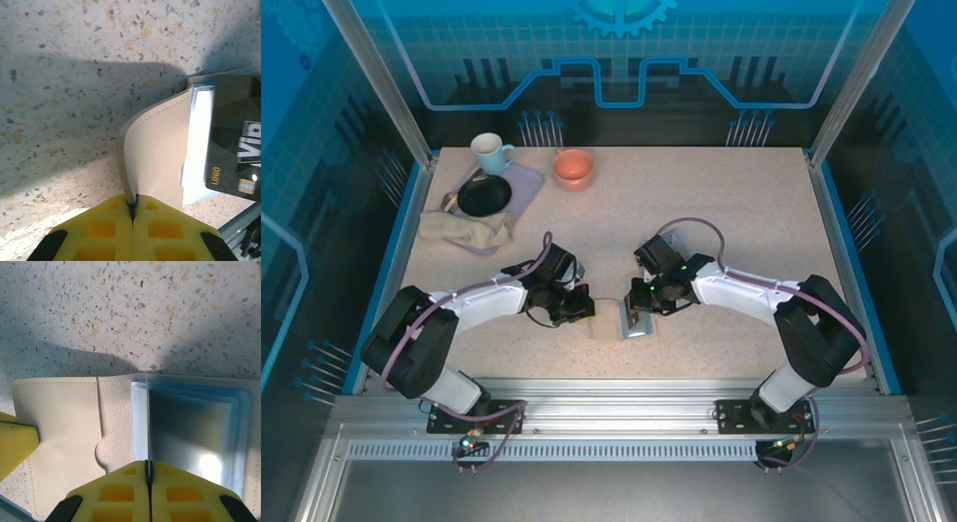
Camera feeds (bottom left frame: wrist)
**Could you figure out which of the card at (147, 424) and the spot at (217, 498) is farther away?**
The card at (147, 424)

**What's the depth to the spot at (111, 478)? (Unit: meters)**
Approximately 0.074 m

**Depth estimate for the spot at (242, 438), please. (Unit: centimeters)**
Approximately 10.8 cm

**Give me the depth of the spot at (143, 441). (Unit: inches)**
Approximately 5.0 in

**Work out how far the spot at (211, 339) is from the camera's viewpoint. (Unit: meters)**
Approximately 0.110 m

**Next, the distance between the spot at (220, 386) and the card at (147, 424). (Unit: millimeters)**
Approximately 46 mm

